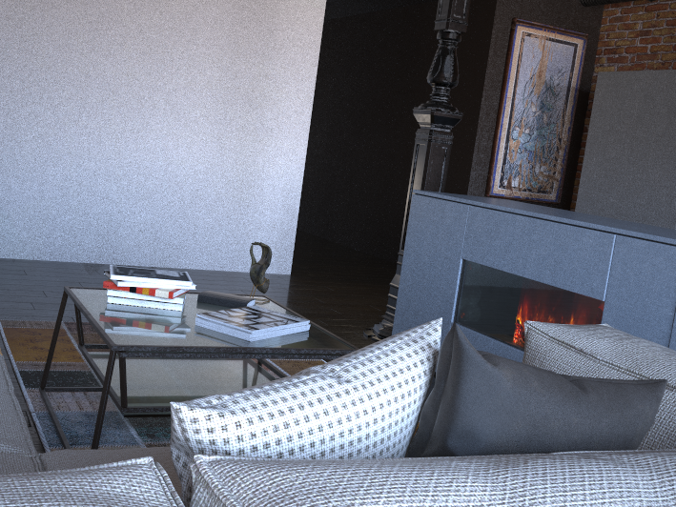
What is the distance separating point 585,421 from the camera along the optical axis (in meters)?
1.22

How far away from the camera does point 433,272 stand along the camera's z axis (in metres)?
4.10

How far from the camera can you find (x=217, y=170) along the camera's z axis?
603cm

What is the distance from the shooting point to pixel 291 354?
97.3 inches

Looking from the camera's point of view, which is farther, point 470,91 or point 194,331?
point 470,91

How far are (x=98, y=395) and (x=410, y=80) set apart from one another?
5.59 m

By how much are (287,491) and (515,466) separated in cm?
31

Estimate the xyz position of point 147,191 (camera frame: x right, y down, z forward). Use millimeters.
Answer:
(-1330, -436, 5822)

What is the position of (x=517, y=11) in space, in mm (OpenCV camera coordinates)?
(1458, -1973, 6976)

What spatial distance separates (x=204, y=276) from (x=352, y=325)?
139 cm

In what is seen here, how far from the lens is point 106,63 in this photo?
5544 millimetres

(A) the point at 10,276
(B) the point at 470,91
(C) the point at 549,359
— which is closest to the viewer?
(C) the point at 549,359

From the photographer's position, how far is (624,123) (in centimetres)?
617

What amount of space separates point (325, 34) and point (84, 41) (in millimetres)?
4523

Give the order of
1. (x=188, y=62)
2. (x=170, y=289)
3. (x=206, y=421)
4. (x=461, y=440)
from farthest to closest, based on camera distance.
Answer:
(x=188, y=62)
(x=170, y=289)
(x=461, y=440)
(x=206, y=421)

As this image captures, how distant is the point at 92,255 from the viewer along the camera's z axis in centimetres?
573

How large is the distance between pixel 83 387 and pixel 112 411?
19cm

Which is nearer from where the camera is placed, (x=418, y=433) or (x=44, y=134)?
(x=418, y=433)

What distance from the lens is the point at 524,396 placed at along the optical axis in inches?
45.7

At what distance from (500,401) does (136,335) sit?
4.67 ft

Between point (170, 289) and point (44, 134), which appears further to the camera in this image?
point (44, 134)

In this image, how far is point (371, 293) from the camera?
6.12 m

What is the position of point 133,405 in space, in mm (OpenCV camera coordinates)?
(-586, 435, 2393)
